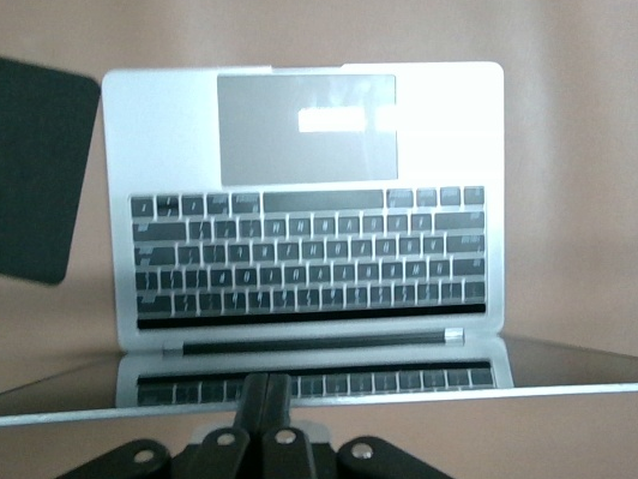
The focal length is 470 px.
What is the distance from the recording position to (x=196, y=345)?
0.36 m

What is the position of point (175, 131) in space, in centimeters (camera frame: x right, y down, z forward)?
(-10.8, -8.1, 34.1)

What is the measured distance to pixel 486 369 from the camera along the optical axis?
13.14 inches

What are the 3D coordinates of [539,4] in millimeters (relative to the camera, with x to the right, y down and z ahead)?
(171, -183, 361)

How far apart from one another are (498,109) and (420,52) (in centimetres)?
7.5

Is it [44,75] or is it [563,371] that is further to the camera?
[44,75]

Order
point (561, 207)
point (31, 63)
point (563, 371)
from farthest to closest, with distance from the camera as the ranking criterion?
point (561, 207)
point (31, 63)
point (563, 371)

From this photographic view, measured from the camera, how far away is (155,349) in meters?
0.35

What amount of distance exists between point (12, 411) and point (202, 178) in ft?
0.64

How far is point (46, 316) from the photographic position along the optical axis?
348mm

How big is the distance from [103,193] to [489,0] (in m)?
0.33

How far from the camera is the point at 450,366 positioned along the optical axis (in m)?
0.34

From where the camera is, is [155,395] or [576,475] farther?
[576,475]

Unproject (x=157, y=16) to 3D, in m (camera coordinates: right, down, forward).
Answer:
(-0.121, -0.167, 0.336)

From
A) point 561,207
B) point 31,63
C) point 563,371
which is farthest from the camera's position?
point 561,207

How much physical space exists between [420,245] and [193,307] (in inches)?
7.17

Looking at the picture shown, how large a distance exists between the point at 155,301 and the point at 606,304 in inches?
14.22

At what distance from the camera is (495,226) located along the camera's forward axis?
37.1 centimetres

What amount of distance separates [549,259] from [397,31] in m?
0.22

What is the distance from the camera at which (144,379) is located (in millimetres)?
326

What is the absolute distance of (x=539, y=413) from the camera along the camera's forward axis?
39.2 centimetres

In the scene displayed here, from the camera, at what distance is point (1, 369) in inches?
13.73

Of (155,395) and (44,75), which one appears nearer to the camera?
(155,395)
